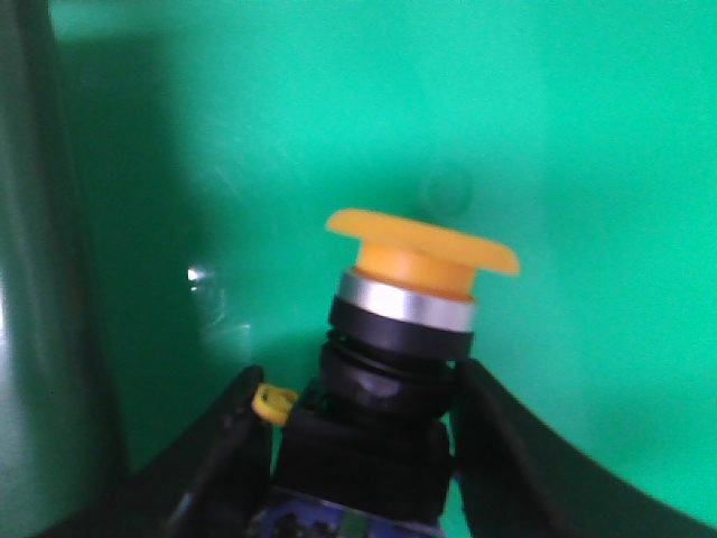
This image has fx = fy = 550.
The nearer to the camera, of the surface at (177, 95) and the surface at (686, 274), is the surface at (177, 95).
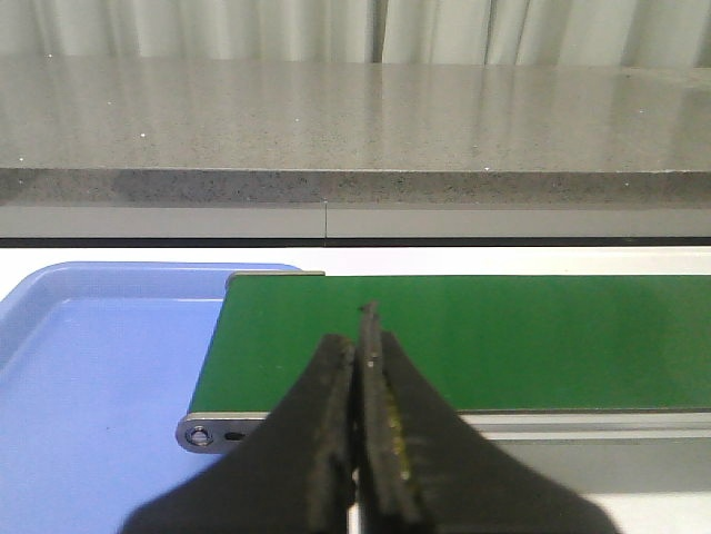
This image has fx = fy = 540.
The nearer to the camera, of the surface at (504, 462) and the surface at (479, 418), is the surface at (504, 462).
